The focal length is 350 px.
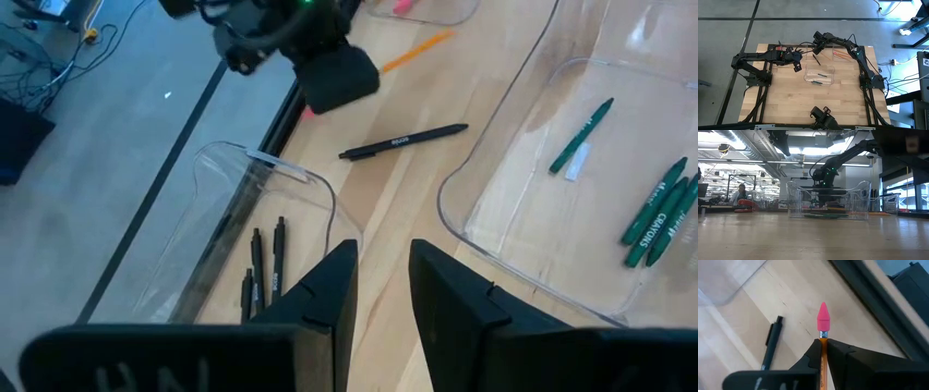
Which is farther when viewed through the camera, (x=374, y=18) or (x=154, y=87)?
(x=154, y=87)

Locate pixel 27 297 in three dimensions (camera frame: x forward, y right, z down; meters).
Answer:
(1.759, -1.632, 0.491)

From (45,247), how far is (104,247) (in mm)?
442

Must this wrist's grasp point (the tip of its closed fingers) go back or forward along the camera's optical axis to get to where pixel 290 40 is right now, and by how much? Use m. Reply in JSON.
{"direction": "forward", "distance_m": 0.167}

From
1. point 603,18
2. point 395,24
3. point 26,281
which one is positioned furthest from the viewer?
point 26,281

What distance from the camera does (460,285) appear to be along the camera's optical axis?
0.244ft

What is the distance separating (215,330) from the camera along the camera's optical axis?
0.122 ft

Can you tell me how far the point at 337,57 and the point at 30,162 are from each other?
2712 mm

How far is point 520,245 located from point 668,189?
0.125 metres

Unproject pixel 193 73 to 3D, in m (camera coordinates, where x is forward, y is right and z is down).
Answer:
(1.888, -0.853, -0.683)

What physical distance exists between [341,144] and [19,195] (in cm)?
254.1

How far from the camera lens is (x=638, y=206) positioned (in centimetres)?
30.0

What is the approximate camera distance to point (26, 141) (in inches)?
83.57

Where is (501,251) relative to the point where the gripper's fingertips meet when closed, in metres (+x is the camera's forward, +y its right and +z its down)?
(0.218, 0.128, 0.028)

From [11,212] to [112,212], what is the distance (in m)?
0.833

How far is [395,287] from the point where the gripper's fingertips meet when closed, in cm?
25.2

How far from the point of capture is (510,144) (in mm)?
356

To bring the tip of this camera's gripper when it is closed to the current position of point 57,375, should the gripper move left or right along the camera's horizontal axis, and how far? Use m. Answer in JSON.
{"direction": "left", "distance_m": 0.042}

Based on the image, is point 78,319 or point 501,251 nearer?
point 501,251

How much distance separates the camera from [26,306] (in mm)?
1742

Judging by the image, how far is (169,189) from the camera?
5.454ft

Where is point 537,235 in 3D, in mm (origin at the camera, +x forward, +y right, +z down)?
(320, 170, 32)

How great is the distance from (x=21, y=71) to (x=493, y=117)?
3.124 m

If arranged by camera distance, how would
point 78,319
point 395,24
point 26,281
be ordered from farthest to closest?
point 26,281 → point 78,319 → point 395,24

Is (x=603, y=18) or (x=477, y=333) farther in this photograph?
(x=603, y=18)

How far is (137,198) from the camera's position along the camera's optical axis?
1.722 meters

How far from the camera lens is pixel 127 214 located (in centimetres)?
170.9
